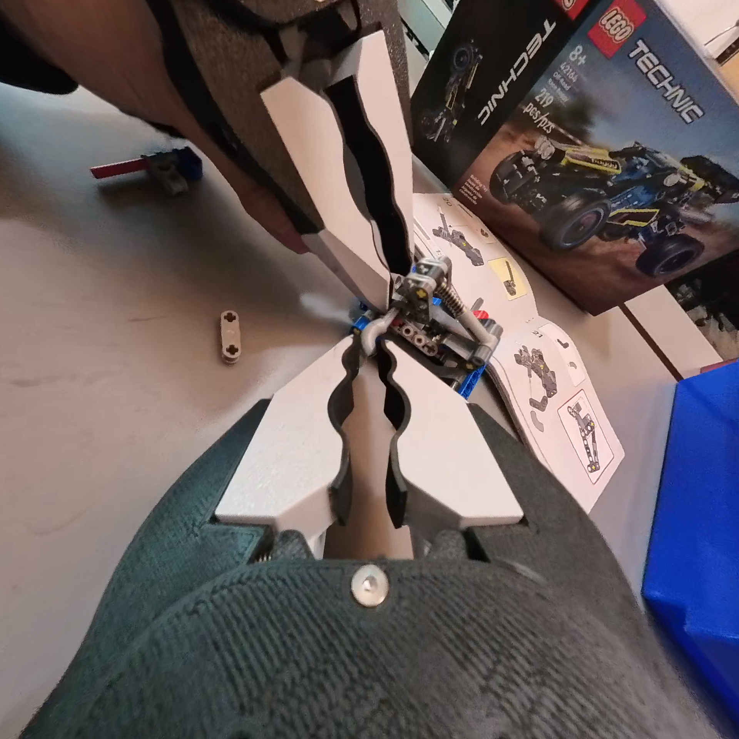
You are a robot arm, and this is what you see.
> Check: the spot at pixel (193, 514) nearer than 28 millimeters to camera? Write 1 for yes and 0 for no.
0
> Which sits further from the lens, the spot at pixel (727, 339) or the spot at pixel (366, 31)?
The spot at pixel (727, 339).
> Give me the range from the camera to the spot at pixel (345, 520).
About 128 millimeters.
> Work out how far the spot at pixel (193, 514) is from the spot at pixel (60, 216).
About 149 millimeters.
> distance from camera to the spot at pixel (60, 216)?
About 131 millimeters.
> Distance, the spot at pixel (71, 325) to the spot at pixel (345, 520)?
About 132 millimeters.
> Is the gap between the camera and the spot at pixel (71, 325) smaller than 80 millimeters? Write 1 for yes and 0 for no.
0
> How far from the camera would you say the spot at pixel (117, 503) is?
About 107 millimeters.
